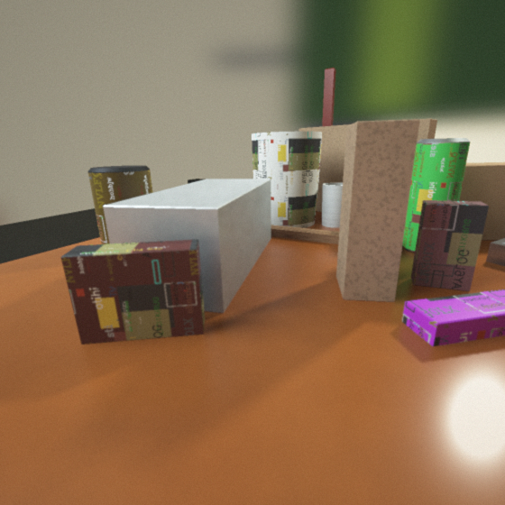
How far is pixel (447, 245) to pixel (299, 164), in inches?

10 inches

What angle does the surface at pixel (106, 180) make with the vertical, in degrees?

0°

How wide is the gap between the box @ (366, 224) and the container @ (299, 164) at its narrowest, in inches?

8 inches

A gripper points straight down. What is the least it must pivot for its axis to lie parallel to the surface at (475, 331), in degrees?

0°

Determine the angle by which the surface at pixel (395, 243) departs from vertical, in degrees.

0°

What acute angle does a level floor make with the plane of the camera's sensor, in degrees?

71°

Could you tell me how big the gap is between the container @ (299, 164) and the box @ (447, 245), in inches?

9 inches

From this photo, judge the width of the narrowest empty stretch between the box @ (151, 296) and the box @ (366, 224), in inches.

5 inches

